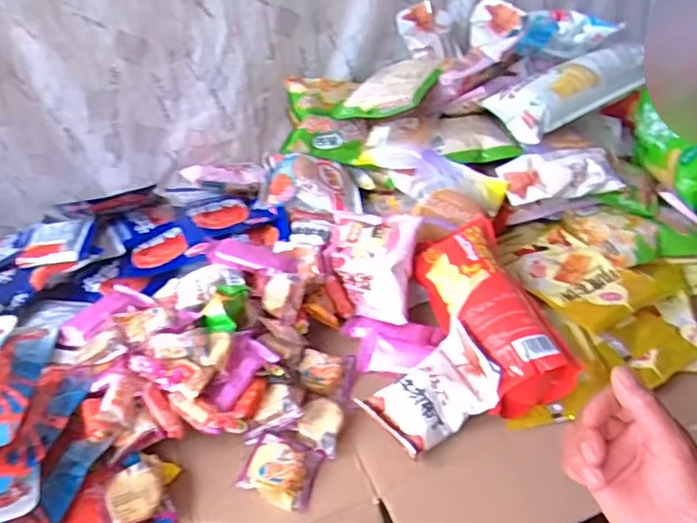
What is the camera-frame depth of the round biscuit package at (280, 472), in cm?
47.1
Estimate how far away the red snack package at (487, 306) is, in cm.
55.4
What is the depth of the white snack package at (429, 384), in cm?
49.3
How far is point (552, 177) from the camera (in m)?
0.647
